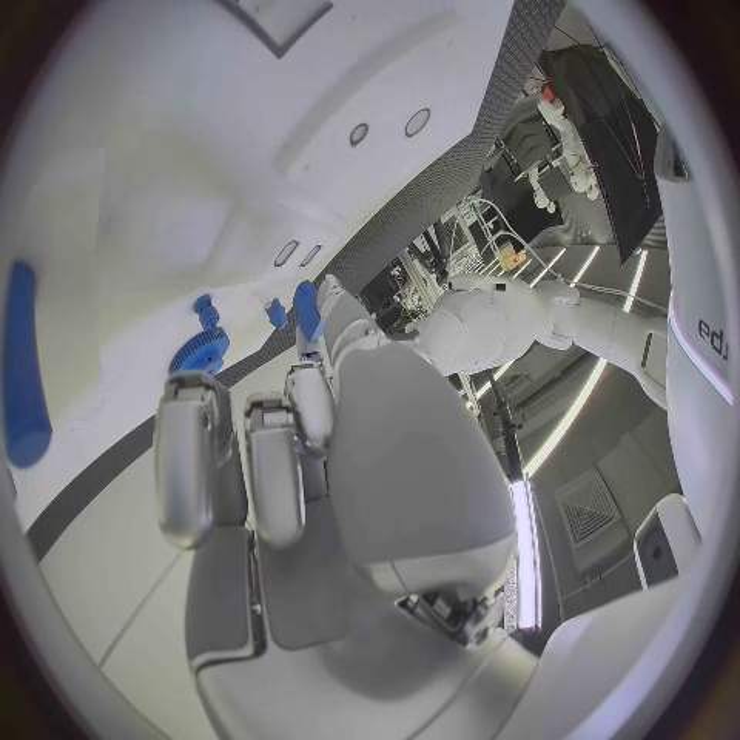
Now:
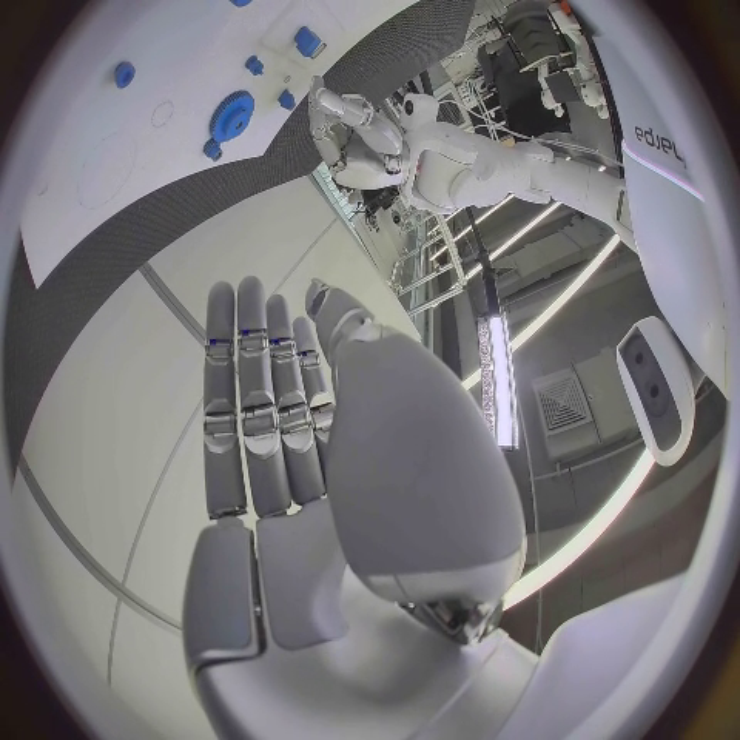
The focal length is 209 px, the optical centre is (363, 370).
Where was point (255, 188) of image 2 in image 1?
[255, 364]
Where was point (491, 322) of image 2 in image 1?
[513, 486]
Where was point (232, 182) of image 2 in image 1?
[224, 375]
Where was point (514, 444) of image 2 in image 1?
[536, 624]
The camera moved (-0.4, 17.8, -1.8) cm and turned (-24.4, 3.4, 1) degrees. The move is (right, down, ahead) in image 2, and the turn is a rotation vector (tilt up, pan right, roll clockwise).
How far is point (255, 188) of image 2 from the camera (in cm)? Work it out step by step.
In image 1: (255, 364)
Lens distortion: too large to triangulate
Depth ≈ 40.8 cm
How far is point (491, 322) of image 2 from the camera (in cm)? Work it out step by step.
In image 1: (513, 486)
Lens distortion: too large to triangulate
Depth ≈ 65.0 cm
